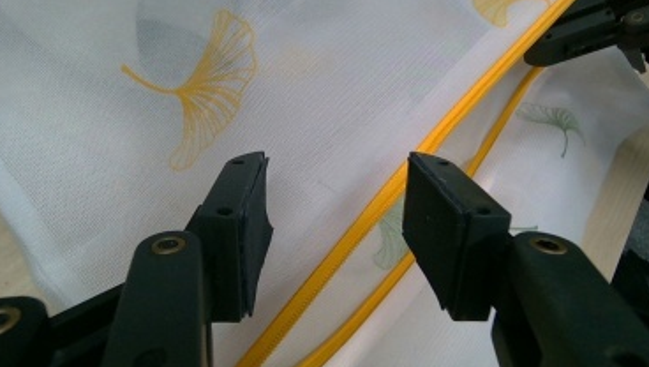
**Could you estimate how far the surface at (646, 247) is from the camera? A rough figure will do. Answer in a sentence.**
The surface at (646, 247) is at a depth of 1.12 m.

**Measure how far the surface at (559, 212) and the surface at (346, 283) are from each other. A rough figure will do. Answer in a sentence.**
A straight line from the surface at (559, 212) to the surface at (346, 283) would be 0.16 m long.

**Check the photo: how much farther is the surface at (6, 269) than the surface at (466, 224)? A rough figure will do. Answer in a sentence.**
With the surface at (466, 224) set to zero depth, the surface at (6, 269) sits at 0.06 m.

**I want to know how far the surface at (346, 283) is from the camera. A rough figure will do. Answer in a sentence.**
The camera is separated from the surface at (346, 283) by 0.18 m.

